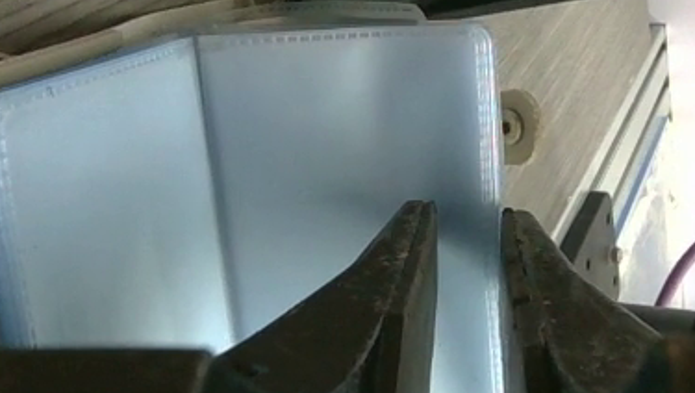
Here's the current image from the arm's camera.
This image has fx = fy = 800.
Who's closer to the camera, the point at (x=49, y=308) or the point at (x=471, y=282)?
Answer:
point at (x=49, y=308)
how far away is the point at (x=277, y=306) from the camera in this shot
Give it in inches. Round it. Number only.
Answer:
6
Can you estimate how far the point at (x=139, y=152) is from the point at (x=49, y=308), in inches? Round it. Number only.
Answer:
1
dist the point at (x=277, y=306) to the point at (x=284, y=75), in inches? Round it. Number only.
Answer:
2
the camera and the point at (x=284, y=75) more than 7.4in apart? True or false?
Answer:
False
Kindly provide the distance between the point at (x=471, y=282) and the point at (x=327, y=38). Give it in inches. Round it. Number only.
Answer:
2
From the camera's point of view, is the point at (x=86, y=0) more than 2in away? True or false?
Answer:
True
